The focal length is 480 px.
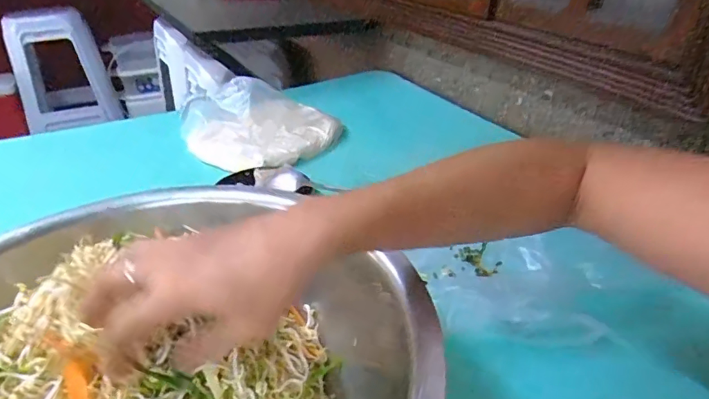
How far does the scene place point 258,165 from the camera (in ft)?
2.35

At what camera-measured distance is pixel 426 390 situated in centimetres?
24.9

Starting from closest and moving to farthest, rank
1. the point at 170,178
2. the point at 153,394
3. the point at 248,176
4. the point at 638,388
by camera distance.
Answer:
1. the point at 153,394
2. the point at 638,388
3. the point at 248,176
4. the point at 170,178

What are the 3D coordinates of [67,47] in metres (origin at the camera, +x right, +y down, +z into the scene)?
(-1.360, -0.717, 2.258)

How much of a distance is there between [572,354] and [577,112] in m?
0.42

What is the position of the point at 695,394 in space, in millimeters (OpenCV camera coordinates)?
(267, 152, 373)

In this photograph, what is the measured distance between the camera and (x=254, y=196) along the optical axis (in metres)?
0.43

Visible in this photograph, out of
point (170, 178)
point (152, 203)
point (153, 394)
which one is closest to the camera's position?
point (153, 394)

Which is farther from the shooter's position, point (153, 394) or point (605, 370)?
point (605, 370)

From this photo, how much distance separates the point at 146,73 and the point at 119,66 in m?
0.15

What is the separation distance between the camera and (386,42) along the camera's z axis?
3.492ft

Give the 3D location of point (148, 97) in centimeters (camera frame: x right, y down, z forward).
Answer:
(-109.7, -54.2, 253.7)

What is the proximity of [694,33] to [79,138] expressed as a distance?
95.5 cm

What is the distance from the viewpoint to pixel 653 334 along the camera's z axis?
410mm

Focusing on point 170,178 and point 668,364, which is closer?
point 668,364

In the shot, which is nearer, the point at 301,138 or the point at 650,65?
the point at 650,65

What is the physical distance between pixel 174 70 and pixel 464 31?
1385mm

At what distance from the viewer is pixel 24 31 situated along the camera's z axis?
2126mm

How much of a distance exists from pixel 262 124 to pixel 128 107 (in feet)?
7.13

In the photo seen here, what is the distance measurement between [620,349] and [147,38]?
2307mm

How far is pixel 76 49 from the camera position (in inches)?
90.03

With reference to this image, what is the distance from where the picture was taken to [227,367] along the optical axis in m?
0.32

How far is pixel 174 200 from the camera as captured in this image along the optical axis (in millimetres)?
440
